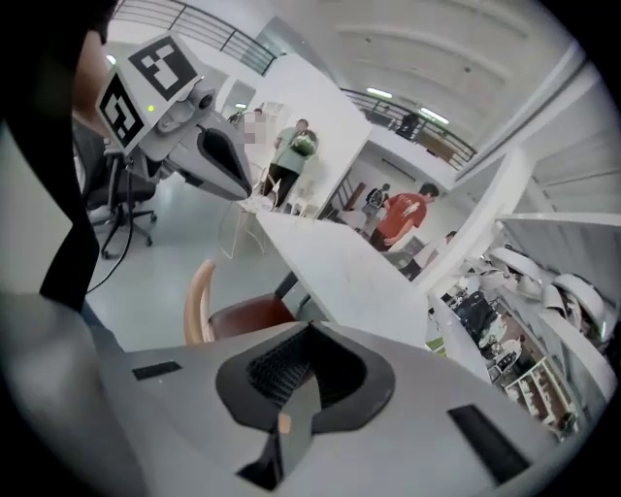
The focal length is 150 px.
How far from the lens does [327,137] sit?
2.230 metres

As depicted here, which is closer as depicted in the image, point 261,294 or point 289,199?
point 261,294

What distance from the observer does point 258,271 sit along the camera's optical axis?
4.175 ft

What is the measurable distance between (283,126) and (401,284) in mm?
3641

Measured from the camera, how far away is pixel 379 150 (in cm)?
344.4

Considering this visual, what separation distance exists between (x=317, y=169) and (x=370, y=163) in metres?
2.526

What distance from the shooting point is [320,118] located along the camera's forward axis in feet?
7.220

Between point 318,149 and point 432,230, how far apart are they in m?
3.745

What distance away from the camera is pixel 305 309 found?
1193 millimetres

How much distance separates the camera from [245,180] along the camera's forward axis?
0.169 meters

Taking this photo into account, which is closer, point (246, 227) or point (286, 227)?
point (286, 227)

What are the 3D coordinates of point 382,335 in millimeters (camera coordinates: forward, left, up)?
(314, -177, -215)

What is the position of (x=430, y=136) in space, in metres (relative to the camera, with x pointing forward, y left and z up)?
(2.448, -2.903, 2.771)

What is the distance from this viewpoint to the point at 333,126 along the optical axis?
83.96 inches

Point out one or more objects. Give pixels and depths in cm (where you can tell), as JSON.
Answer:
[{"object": "table", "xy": [349, 281], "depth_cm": 44.0}, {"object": "seat", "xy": [254, 315]}]

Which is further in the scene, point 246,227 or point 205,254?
point 246,227

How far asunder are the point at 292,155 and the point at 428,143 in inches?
132.59

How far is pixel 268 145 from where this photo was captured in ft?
9.038
